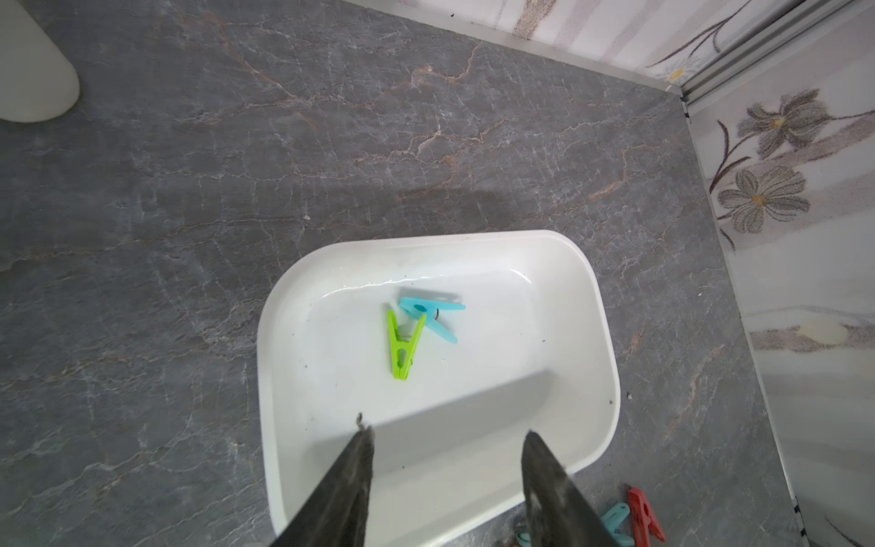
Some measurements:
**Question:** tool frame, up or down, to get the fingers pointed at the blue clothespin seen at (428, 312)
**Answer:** down

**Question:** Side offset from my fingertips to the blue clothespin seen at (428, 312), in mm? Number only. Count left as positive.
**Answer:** +12

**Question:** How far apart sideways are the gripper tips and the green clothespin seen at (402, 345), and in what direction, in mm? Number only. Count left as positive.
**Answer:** +30

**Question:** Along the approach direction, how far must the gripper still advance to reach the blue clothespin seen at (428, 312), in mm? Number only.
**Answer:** 138

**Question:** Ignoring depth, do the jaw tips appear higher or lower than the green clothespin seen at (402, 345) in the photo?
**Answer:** lower

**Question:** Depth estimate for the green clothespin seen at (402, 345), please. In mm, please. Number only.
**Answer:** 226

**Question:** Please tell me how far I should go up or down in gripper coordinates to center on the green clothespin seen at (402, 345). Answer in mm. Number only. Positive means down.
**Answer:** +60

